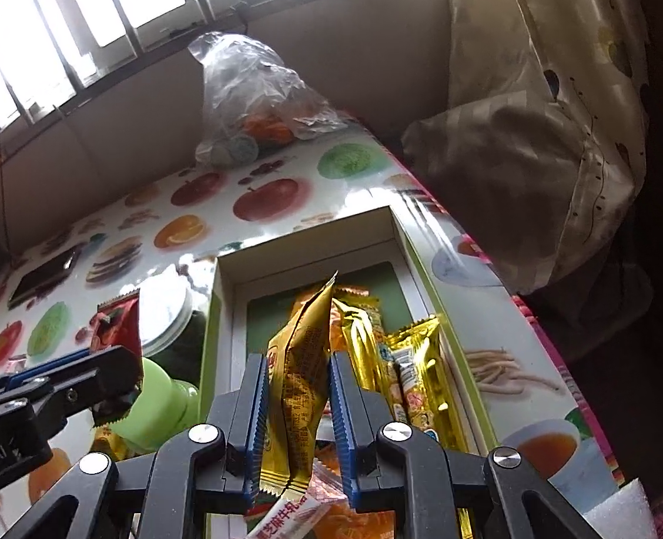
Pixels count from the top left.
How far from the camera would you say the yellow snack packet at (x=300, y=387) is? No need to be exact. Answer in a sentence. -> The yellow snack packet at (x=300, y=387) appears at a camera distance of 0.11 metres.
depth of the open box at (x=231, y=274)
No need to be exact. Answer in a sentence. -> The estimated depth of the open box at (x=231, y=274) from the camera is 0.29 metres.
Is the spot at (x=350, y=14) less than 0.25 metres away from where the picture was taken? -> No.
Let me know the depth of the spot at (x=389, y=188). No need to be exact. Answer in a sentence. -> In this image, the depth of the spot at (x=389, y=188) is roughly 0.36 metres.
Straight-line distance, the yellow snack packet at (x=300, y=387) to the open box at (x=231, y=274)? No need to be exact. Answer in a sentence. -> The open box at (x=231, y=274) lies at a distance from the yellow snack packet at (x=300, y=387) of about 0.20 metres.
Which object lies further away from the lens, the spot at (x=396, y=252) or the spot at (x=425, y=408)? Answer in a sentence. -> Given the spot at (x=396, y=252) and the spot at (x=425, y=408), the farther one from the lens is the spot at (x=396, y=252).
